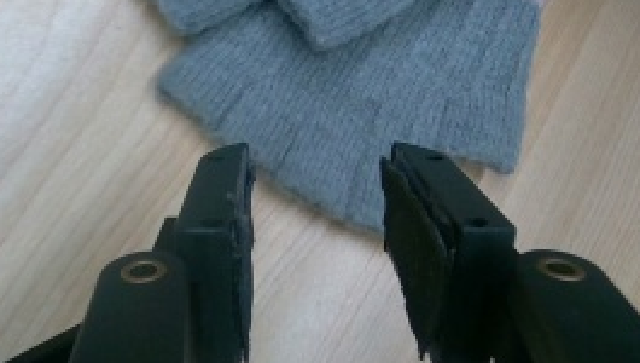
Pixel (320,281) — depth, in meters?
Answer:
0.162
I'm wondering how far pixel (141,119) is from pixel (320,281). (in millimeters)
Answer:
73
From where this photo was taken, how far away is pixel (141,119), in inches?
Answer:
6.1
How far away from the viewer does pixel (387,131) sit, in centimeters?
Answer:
17.5
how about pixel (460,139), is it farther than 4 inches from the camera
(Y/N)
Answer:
Y.
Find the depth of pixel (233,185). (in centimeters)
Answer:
9.0
